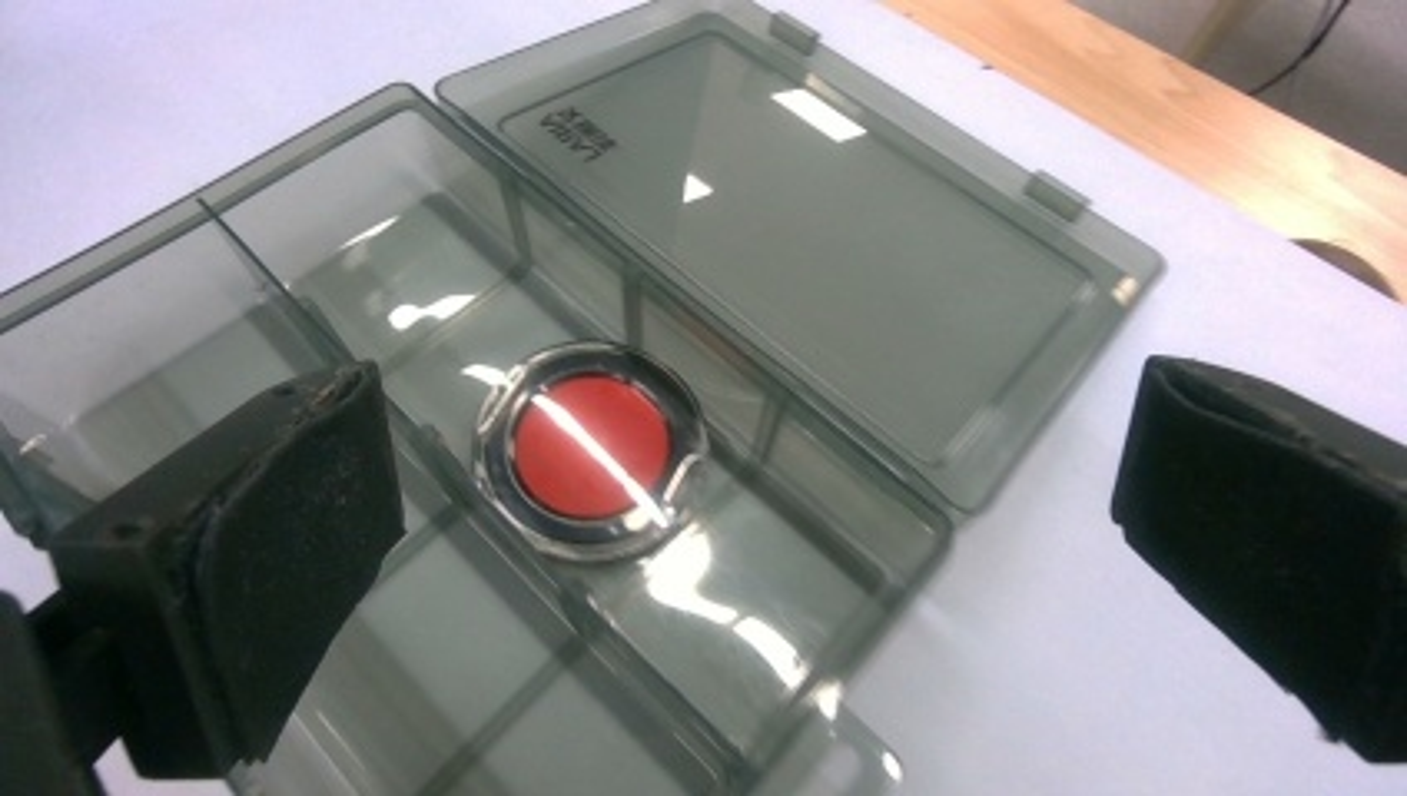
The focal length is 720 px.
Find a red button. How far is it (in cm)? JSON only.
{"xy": [592, 429], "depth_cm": 19.4}
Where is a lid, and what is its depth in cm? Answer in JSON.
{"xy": [924, 280], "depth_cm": 23.3}
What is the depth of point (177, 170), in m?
0.242
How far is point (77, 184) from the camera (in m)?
0.237
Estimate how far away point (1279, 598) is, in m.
0.067
